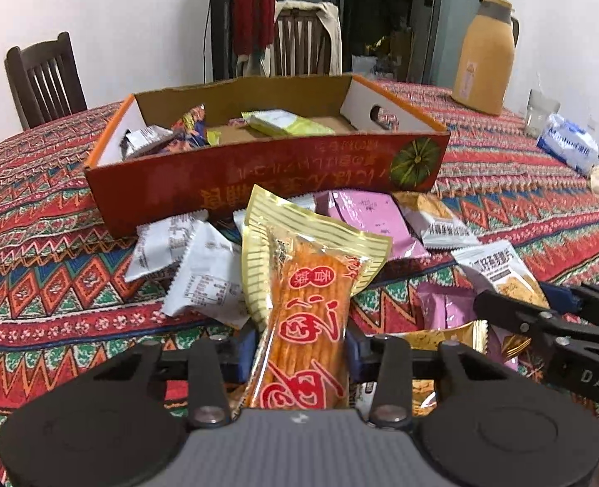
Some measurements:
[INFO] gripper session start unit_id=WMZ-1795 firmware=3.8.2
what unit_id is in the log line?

WMZ-1795

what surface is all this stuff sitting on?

It's on a table covered with a red patterned cloth.

Give me the depth of the spot at (289, 333). Use a full sentence.

The spot at (289, 333) sits 5.2 in from the camera.

Camera distance of the spot at (538, 376)? Use a full sentence.

Seen from the camera, the spot at (538, 376) lies at a depth of 6.1 in.

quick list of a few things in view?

snack packets, cardboard box, chairs, drinking glass

Could you check which is nearer to the camera, the spot at (157, 40) or the long orange spicy-stick packet seen at (306, 303)? Use a full sentence.

Of the spot at (157, 40) and the long orange spicy-stick packet seen at (306, 303), nearest the camera position is the long orange spicy-stick packet seen at (306, 303).

distance camera the spot at (117, 16)
Use a full sentence.

The range from the camera to the spot at (117, 16) is 46.4 in.

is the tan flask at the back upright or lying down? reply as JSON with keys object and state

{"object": "tan flask", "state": "upright"}

